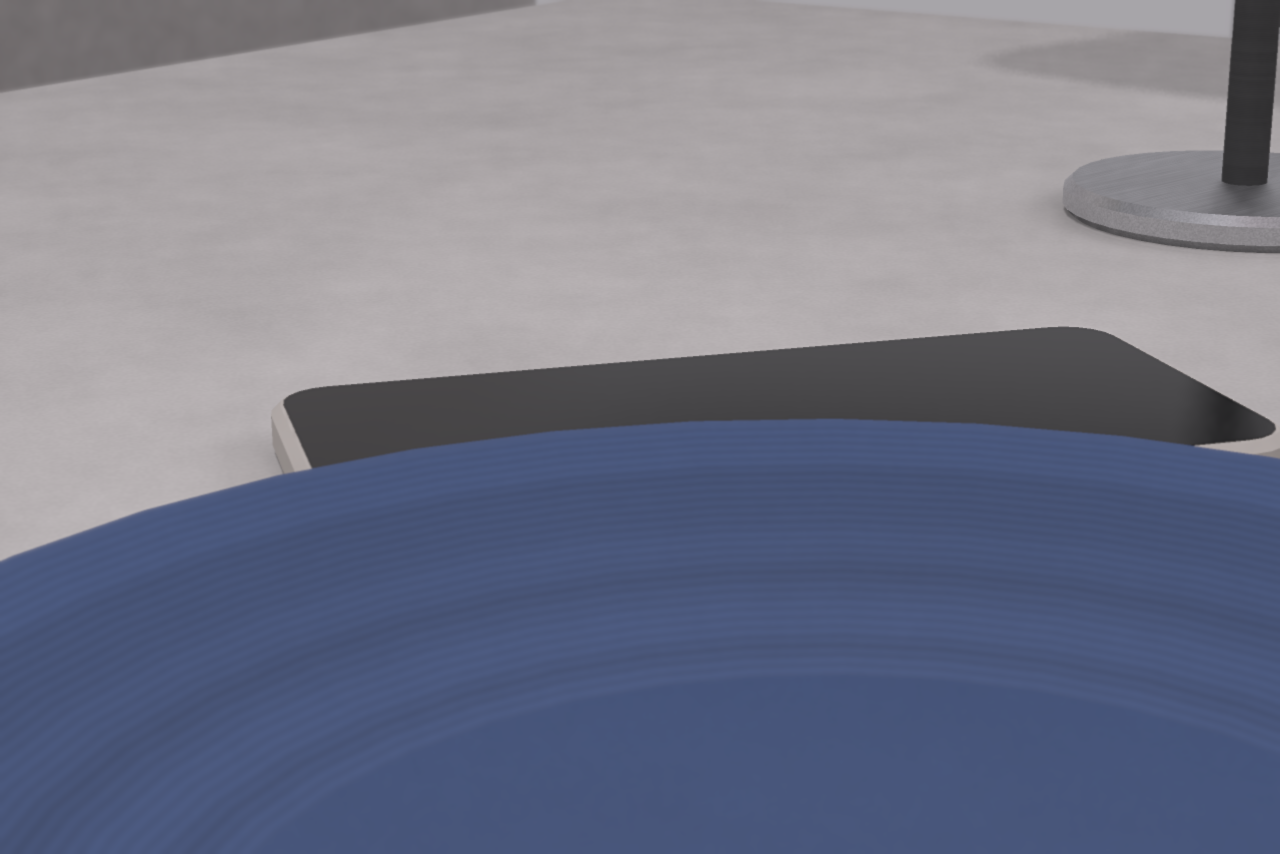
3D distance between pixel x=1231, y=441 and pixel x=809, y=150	29 cm
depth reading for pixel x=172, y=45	436 cm
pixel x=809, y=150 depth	61 cm
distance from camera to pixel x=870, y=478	29 cm
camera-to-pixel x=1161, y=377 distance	37 cm
